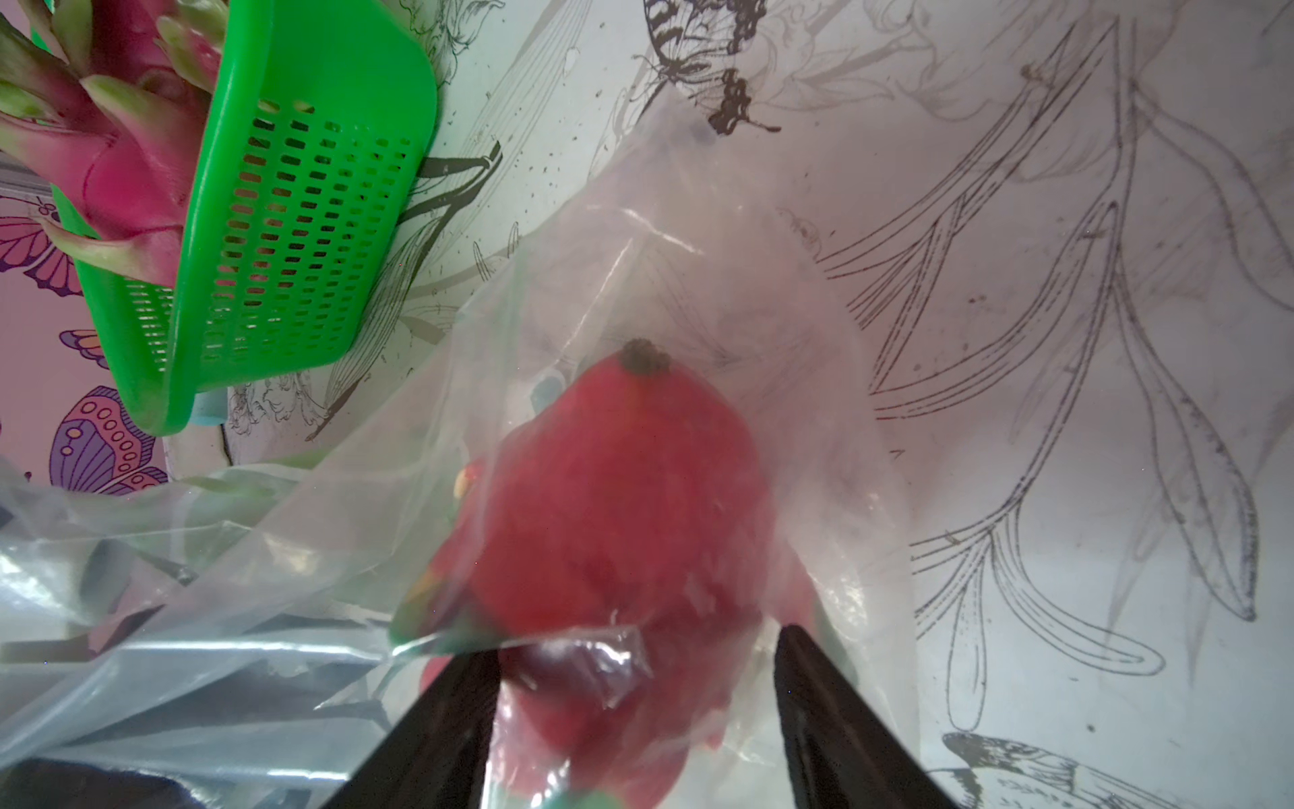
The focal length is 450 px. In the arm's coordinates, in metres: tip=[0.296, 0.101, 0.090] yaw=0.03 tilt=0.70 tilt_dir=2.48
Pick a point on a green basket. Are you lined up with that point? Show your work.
Green basket: pixel (280, 209)
Going straight down, the gripper lands at: (762, 539)
Offset right in the picture ≈ -0.195 m
Offset up in the picture ≈ 0.124 m
Picture right, in the arm's axes = (cos(yaw), sin(yaw)) = (cos(0.03), sin(0.03)) = (1.000, 0.030)
Picture up, in the arm's axes = (-sin(yaw), cos(yaw)) = (-0.030, 1.000)
Move = offset right · picture right + offset up · picture up = -0.195 · (1.000, 0.030) + 0.124 · (-0.030, 1.000) = (-0.199, 0.118) m
New position = tip + move = (0.296, 0.101) + (-0.199, 0.118) = (0.097, 0.219) m
Length of the move = √((-0.199)² + 0.118²) = 0.231 m
Lined up (within 0.02 m)? 0.231 ≥ 0.02, so no
